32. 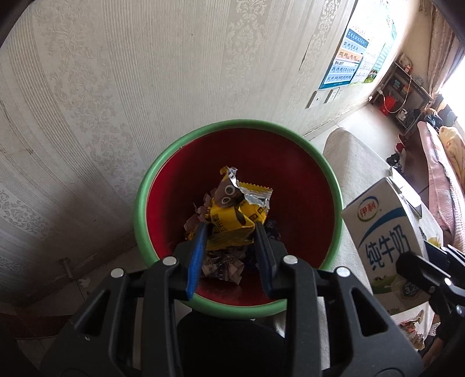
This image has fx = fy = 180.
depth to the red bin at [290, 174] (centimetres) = 27.1
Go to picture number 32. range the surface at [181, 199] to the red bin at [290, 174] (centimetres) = 18.2
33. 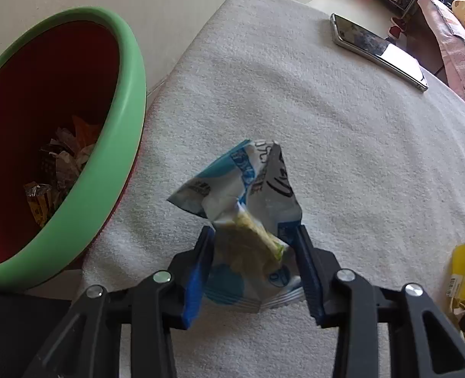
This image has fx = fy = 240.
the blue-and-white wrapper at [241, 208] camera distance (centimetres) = 9.3
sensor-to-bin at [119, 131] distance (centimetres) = 11.6
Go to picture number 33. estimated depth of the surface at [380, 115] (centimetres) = 19.1
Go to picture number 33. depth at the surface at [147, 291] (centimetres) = 7.4
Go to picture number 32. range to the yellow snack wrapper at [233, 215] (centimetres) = 11.6
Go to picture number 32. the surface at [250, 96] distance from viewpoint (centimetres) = 37.5
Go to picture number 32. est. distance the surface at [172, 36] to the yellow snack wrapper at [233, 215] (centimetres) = 23.4
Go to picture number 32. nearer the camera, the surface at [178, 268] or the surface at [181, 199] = surface at [178, 268]
